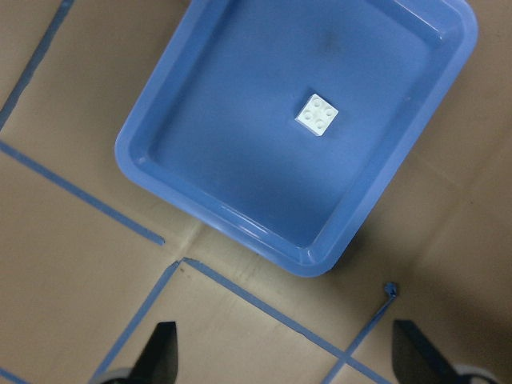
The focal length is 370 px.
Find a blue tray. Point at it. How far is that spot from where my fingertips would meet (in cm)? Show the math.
Where the fingertips would meet: at (286, 326), depth ≈ 16.0 cm
Blue tray: at (212, 139), depth ≈ 43.2 cm
Forward = object depth - fingertip depth = 43.2 - 16.0 = 27.2 cm
Right of the fingertips ≈ -6.7 cm
Down from the fingertips ≈ -11.9 cm
Total distance = √(forward² + right² + down²) = √(27.2² + (-6.7)² + (-11.9)²) = 30.4 cm
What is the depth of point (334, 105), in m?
0.430
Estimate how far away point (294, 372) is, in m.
0.481
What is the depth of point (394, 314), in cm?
47.3
